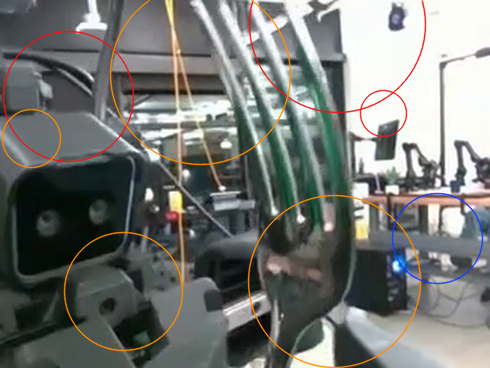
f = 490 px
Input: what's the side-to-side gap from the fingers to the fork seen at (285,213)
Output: Left by 0.1 inches
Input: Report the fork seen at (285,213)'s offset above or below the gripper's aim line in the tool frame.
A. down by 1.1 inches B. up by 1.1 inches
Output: B
